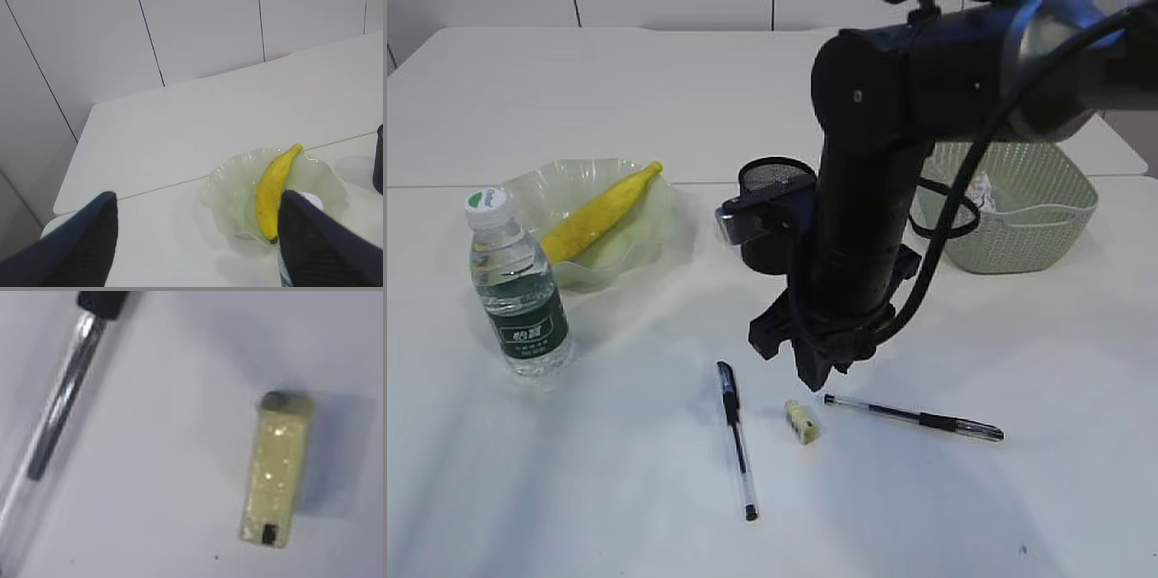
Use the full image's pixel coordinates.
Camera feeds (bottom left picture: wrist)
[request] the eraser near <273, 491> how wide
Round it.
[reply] Roughly 1 cm.
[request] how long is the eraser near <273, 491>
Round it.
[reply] Roughly 4 cm.
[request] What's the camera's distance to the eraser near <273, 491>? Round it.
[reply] Roughly 17 cm.
